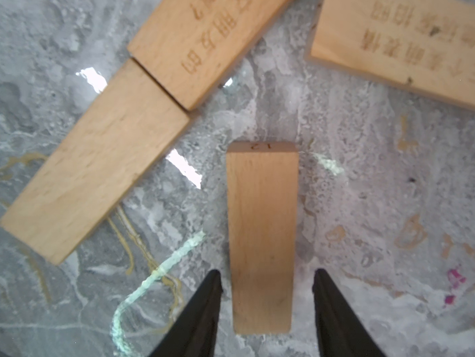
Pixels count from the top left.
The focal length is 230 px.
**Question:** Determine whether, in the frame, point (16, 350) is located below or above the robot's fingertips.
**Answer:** below

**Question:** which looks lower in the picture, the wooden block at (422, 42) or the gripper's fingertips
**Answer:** the gripper's fingertips

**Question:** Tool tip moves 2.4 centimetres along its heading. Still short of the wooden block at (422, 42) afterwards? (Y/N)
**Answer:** N

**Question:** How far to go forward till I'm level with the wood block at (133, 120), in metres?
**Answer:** 0.005 metres

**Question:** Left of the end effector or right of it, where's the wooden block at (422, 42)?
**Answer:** right

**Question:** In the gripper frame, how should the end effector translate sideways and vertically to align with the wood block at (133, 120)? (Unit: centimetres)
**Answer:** left by 4.2 centimetres; up by 6.5 centimetres

